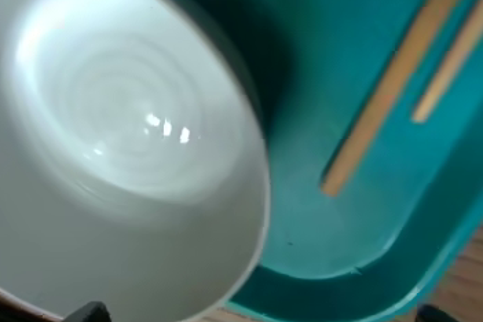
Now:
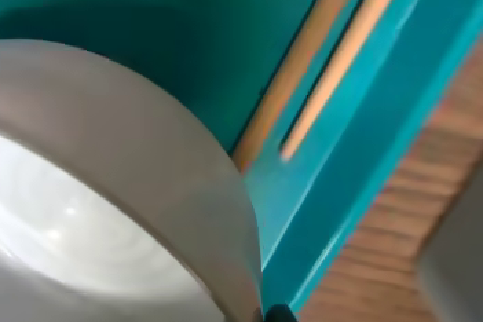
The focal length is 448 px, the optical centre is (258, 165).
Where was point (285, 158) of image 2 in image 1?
[416, 123]
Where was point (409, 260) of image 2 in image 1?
out of view
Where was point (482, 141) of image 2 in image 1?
out of view
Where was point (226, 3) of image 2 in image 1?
out of view
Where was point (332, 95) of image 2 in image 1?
[472, 50]
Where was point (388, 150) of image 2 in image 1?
out of view
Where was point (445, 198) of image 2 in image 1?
out of view
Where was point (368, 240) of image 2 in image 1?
out of view
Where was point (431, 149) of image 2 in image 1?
out of view
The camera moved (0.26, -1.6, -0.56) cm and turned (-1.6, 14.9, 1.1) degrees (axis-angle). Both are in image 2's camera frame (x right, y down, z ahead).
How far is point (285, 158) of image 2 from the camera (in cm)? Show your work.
Same point in image 1: (416, 123)
Lens distortion: small
Without the rotation = (416, 123) rotated by (1.6, -14.9, -1.1) degrees = (293, 111)
Shift in y = 111 - 158 = -47 px
Pixels from centre = 111 - 165 = -54 px
Depth = (focal length * move down - pixels from centre * move ahead) / shift = (448 * (-1.6) - (-54) * (-0.56)) / (-47) = (-716.8 - 30.24) / (-47) = -747.04 / (-47) = 15.9 cm
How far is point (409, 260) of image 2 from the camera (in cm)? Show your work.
Same point in image 1: out of view, so can't triangulate
Estimated depth ~ 18.6 cm
